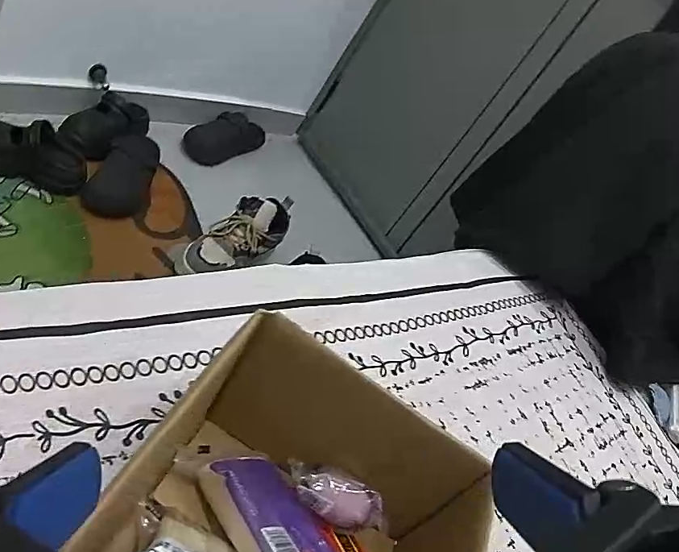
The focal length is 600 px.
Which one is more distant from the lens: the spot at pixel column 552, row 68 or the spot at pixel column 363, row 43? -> the spot at pixel column 363, row 43
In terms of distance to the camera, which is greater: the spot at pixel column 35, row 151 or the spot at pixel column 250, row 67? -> the spot at pixel column 250, row 67
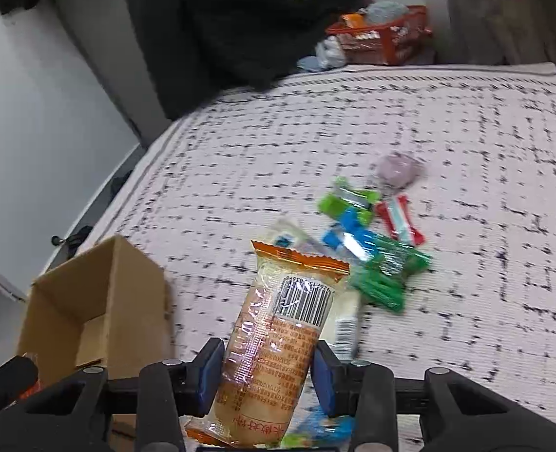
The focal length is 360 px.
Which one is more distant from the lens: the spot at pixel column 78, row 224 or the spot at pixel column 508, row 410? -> the spot at pixel column 78, row 224
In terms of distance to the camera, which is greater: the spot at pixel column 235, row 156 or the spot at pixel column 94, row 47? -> the spot at pixel column 94, row 47
